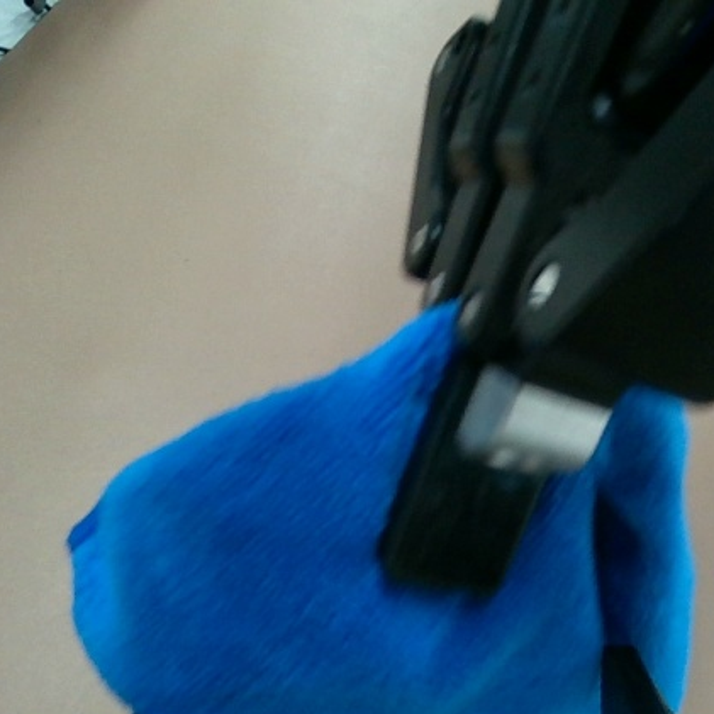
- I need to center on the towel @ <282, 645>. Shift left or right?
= left
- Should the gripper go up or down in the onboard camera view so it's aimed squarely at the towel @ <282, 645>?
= up
